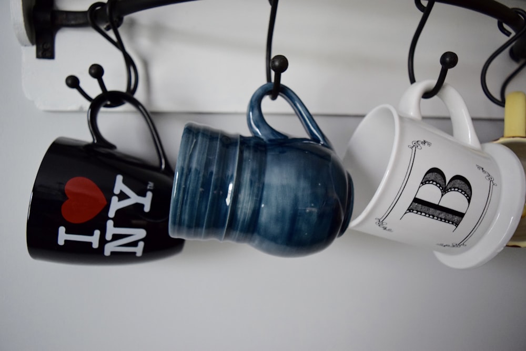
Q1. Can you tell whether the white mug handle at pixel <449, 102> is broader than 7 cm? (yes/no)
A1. no

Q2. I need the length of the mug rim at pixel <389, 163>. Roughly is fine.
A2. Approximately 9 cm.

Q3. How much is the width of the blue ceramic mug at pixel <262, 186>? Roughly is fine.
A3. 10 cm

